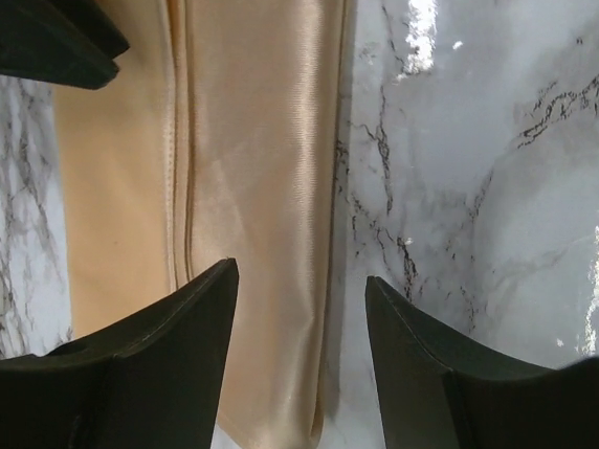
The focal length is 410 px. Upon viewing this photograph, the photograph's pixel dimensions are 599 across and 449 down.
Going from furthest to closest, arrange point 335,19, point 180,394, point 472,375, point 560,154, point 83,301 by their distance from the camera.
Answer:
1. point 83,301
2. point 335,19
3. point 560,154
4. point 180,394
5. point 472,375

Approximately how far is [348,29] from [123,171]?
0.420ft

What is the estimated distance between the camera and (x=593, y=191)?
128 millimetres

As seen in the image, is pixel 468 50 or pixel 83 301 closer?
pixel 468 50

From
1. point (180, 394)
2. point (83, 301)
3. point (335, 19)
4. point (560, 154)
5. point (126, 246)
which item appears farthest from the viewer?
point (83, 301)

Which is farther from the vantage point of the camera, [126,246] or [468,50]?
[126,246]

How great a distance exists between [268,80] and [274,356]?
11.6 cm

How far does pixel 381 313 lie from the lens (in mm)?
113

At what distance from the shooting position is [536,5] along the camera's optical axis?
12.8 centimetres

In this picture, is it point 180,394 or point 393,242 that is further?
point 393,242

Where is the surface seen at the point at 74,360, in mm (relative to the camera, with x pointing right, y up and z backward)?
(-40, -24, -72)

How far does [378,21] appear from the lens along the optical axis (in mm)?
150

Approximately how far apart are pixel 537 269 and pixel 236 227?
0.399ft

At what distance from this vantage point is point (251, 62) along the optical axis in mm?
170

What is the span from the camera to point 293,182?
0.545 feet

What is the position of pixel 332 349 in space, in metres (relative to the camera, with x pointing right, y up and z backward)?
(0.015, -0.056, -0.181)

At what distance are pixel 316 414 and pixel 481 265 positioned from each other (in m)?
0.10

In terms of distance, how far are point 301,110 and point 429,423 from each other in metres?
0.12

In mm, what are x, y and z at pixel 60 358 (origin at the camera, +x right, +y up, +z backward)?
(-43, -24, -74)

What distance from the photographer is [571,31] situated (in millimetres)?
124

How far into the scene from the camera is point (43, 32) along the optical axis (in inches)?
5.76

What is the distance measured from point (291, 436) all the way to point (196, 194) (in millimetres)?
116

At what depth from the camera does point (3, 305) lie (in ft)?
0.98
